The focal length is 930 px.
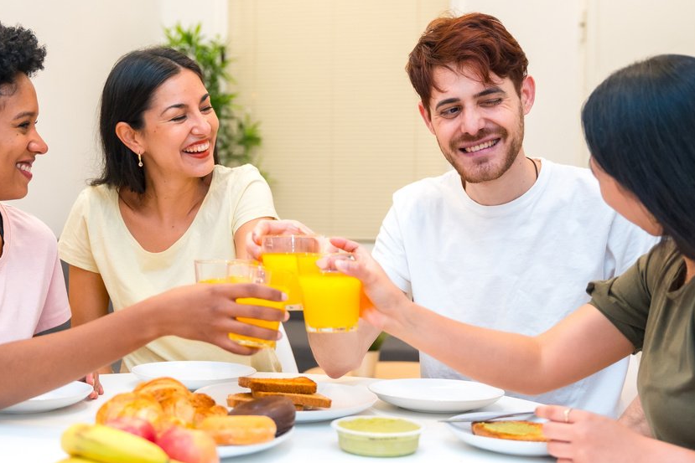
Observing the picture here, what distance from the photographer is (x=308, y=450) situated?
1.32 metres

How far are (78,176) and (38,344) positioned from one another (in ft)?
12.5

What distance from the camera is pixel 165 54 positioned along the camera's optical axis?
8.11 feet

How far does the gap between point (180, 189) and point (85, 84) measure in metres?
2.97

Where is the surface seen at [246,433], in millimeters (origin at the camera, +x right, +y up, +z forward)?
(-132, -261, 1205)

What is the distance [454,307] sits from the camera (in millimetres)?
2125

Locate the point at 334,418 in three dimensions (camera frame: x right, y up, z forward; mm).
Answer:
(-21, -303, 1518)

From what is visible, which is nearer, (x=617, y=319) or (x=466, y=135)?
(x=617, y=319)

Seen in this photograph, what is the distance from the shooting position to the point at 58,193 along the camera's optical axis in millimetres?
4856

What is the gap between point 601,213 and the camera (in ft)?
6.78

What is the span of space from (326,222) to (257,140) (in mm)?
683

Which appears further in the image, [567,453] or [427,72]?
[427,72]

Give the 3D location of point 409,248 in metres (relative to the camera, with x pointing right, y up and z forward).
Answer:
(0.14, -0.04, 2.17)

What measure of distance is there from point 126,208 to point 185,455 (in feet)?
4.91

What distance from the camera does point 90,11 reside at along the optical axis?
5.16 meters

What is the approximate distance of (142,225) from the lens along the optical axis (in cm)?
241

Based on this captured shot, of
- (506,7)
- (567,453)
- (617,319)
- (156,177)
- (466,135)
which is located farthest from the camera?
(506,7)

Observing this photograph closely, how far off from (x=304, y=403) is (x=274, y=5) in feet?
15.7

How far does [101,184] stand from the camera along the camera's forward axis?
249cm

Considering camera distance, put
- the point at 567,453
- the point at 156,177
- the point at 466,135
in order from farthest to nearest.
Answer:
the point at 156,177 → the point at 466,135 → the point at 567,453

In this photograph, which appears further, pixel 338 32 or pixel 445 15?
pixel 338 32

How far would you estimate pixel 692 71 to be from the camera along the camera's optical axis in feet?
4.07

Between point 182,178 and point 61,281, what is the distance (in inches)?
20.6
